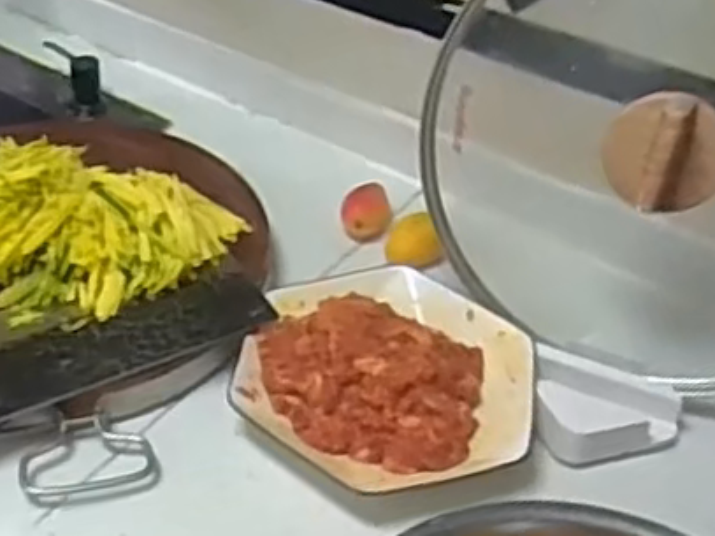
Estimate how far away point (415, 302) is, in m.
0.684
